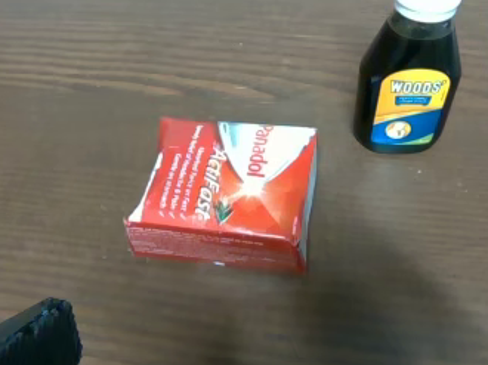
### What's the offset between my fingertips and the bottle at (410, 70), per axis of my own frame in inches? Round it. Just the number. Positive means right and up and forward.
2, 0, 6

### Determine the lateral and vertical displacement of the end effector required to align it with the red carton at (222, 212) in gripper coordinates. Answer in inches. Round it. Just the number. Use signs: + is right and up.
-1, -2

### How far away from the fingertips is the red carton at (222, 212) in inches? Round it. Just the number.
5

